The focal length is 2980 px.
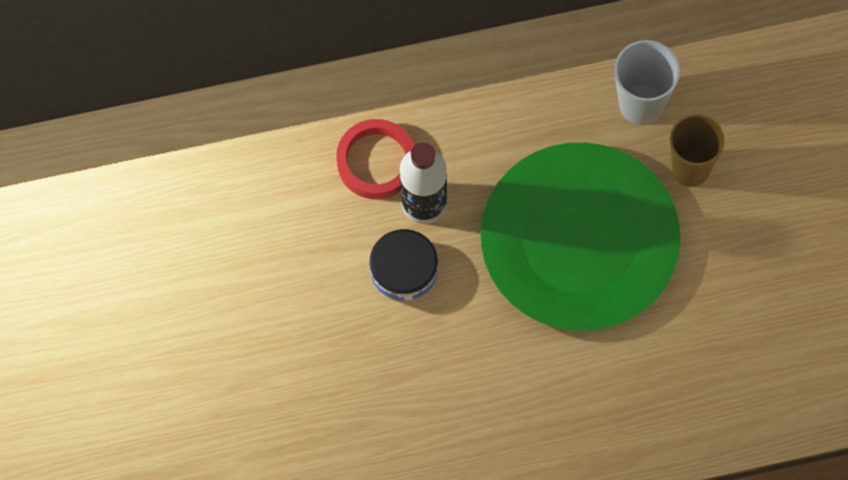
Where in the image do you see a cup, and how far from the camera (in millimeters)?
[695, 148], 3733 millimeters

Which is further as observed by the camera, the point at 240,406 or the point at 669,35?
the point at 669,35

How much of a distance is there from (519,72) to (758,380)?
3.300 ft

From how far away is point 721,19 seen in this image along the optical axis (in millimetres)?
4548

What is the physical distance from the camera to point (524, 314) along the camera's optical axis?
368.2 cm

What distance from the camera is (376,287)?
3.690 meters

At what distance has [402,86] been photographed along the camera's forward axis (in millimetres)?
4517

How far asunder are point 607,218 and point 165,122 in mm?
1010

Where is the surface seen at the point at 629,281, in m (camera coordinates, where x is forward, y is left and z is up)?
(3.687, -0.255, -0.051)

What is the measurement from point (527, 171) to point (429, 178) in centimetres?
18.3

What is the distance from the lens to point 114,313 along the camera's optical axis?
3.687 metres

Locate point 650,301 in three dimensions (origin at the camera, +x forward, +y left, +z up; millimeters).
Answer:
(3670, -279, -76)

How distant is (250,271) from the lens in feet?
12.150

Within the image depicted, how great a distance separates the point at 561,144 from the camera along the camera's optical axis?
12.266 feet

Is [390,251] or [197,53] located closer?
[390,251]

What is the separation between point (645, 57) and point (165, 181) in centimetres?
62.2

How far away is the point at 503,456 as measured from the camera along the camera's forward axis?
11.886 feet
